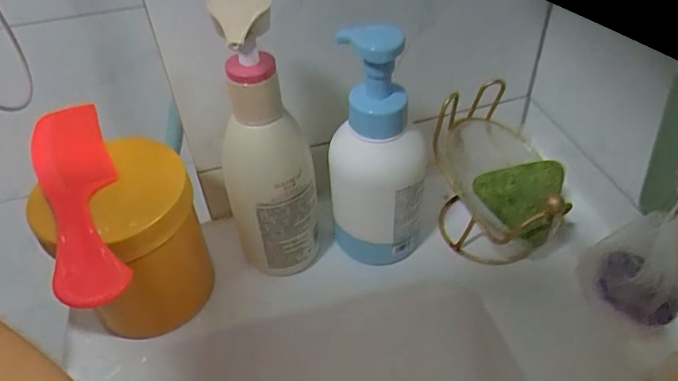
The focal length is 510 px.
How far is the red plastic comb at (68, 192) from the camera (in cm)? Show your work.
Edge pixels: (64, 108), (97, 307)
Actual size ≈ 14.4 cm
Size in the image = √((97 - 64)² + (307 - 108)²) = 202 px
Depth = focal length × actual size / size in the image = 510 × 14.4 / 202 = 36.4 cm
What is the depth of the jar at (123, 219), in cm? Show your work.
Edge pixels: (105, 141), (206, 304)
Actual size ≈ 15.3 cm
Size in the image = √((206 - 105)² + (304 - 141)²) = 192 px
Depth = focal length × actual size / size in the image = 510 × 15.3 / 192 = 40.6 cm
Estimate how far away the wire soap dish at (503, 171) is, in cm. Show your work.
Edge pixels: (502, 79), (502, 264)
Actual size ≈ 16.8 cm
Size in the image = 264 - 79 = 185 px
Depth = focal length × actual size / size in the image = 510 × 16.8 / 185 = 46.3 cm
